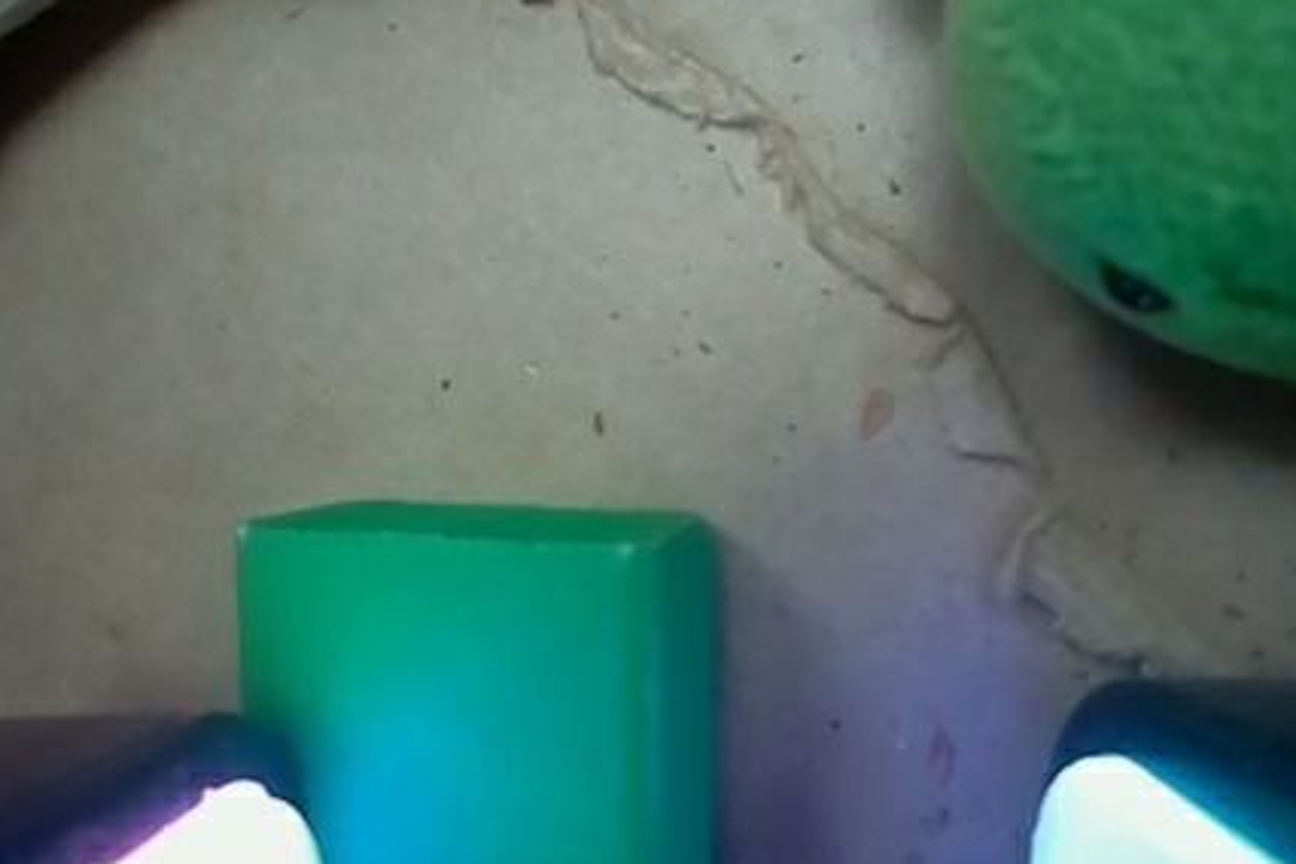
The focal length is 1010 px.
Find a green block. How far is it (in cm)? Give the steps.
Pixel: (488, 679)
Edges: (311, 819), (710, 819)
Apparent size = 710 - 311 = 399 px
Physical size ≈ 2.8 cm
Depth = focal length · physical size / apparent size = 1010 · 2.8 / 399 = 7.1 cm
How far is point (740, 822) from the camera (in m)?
0.074
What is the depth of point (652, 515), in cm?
7.2
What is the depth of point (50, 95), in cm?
8.3
